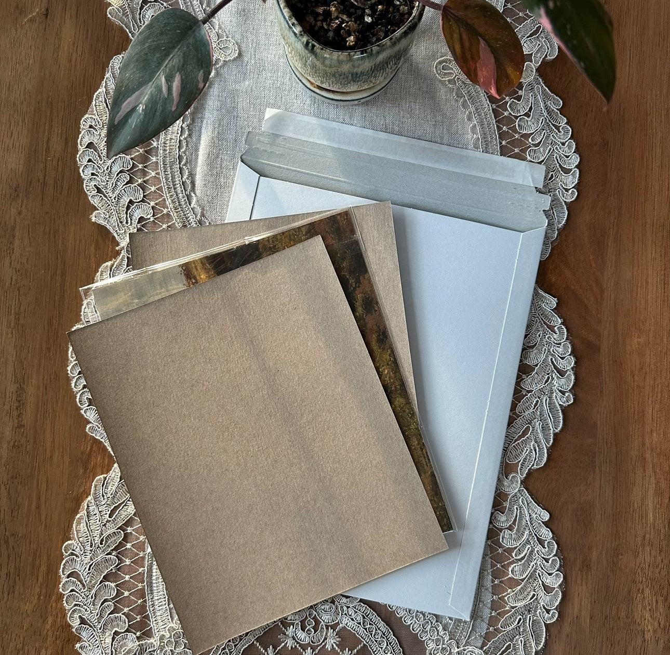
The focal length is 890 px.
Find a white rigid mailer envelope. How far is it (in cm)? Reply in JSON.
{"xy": [439, 307], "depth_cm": 68.4}
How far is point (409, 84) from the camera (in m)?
0.699
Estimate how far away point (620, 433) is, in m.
0.692
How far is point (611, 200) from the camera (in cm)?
69.9
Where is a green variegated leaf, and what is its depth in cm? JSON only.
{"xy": [158, 78], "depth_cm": 57.8}
